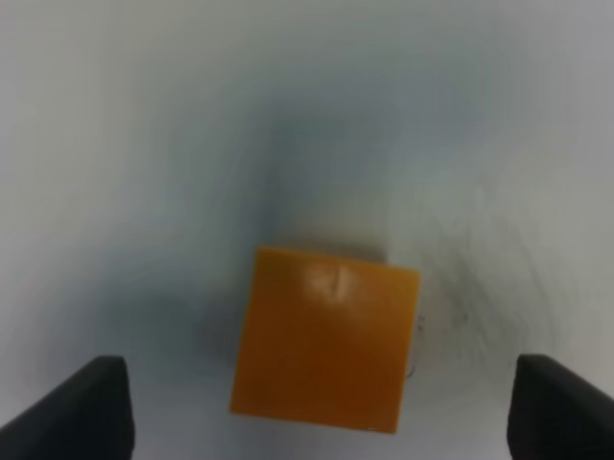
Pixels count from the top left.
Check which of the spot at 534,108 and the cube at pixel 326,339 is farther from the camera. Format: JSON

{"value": "spot at 534,108"}

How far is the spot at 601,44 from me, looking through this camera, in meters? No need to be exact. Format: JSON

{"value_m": 0.16}

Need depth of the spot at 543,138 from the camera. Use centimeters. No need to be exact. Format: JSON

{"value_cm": 16}

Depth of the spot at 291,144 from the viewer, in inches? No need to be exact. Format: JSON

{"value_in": 6}

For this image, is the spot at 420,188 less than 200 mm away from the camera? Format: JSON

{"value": true}

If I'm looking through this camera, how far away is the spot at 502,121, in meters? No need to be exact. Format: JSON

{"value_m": 0.16}

